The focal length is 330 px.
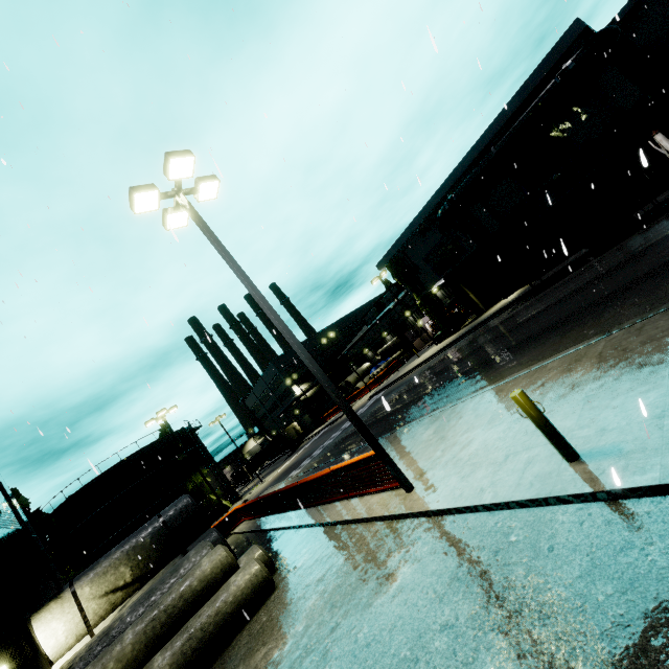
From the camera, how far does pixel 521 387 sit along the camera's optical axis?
861 cm

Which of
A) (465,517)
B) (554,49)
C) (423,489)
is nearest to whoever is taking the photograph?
(465,517)

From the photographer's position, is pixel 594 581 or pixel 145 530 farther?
pixel 145 530

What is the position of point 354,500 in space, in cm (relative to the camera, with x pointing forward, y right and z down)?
(1013, 62, 502)

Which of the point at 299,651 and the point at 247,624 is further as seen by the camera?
the point at 247,624

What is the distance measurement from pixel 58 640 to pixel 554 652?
14.9m

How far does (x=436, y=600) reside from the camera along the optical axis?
4516mm

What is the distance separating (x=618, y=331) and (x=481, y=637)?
690cm

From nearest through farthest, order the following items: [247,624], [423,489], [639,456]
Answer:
[639,456], [423,489], [247,624]

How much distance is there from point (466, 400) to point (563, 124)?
2206 centimetres

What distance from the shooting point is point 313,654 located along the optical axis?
5363 millimetres

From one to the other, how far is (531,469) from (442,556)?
1947 millimetres

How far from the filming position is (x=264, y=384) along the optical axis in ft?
223

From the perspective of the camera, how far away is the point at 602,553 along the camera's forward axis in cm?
347

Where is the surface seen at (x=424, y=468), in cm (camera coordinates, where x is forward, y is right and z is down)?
(840, 227, 337)

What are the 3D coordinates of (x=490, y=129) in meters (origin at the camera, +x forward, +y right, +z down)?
(23.67, 11.06, -14.54)

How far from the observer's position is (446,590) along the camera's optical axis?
4.55 m

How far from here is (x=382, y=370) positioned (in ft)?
161

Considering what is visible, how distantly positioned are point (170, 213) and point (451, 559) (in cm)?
1032

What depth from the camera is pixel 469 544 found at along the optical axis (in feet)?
16.5

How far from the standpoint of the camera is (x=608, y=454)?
173 inches

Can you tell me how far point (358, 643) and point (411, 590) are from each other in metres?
1.05

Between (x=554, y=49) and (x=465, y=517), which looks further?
(x=554, y=49)
